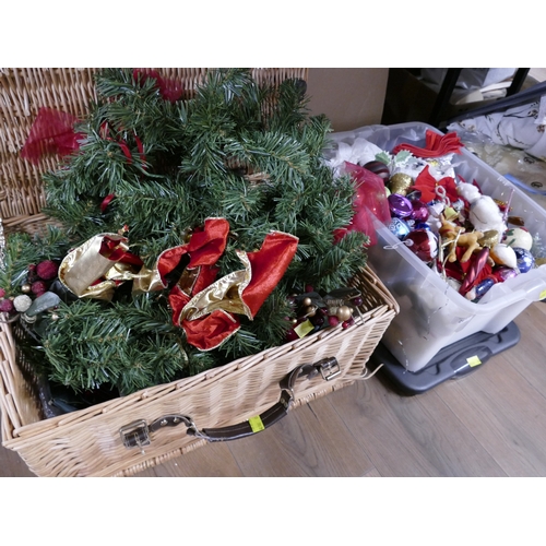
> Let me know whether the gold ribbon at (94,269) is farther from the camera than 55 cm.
yep
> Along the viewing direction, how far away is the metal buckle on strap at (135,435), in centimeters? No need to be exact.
83 cm
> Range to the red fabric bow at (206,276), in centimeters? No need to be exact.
79 cm
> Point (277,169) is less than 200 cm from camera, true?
yep
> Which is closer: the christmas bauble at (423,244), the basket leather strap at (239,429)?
the basket leather strap
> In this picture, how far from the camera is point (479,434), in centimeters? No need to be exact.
106 cm
